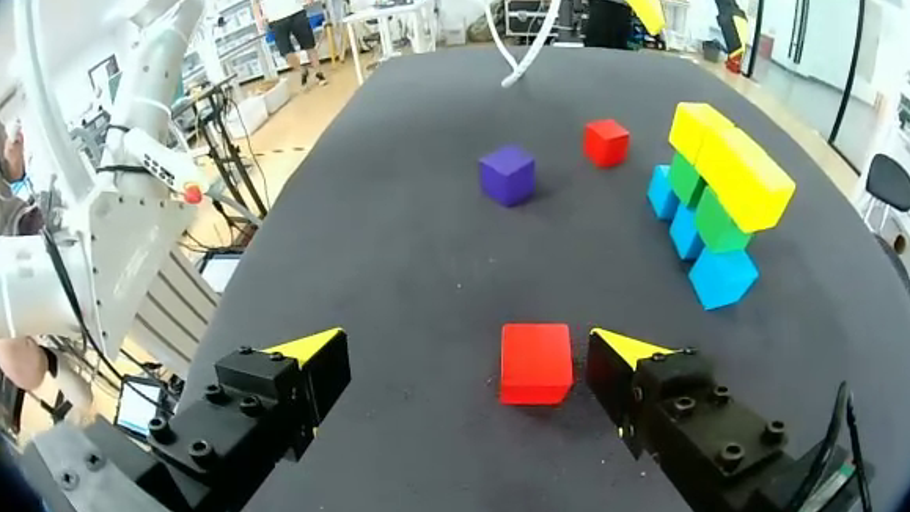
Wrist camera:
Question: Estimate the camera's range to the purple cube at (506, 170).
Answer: 0.231 m.

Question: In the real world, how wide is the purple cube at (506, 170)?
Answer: 0.040 m.

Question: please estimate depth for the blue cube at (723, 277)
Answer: 0.151 m.

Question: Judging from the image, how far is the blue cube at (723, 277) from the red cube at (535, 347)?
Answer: 0.119 m.

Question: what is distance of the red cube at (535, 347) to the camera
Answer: 0.132 m.

